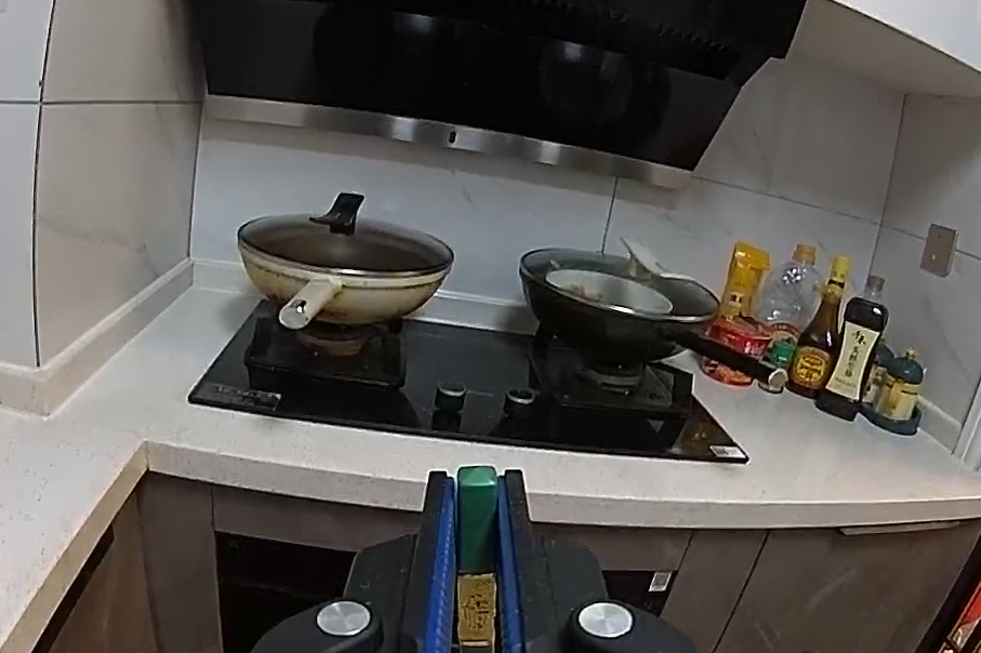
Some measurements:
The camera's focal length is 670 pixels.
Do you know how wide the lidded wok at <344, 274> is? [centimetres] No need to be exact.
17

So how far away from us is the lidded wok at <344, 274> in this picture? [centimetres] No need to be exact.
83

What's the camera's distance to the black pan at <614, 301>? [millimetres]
982

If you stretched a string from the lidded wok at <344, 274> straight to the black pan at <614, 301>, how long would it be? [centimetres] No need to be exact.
40

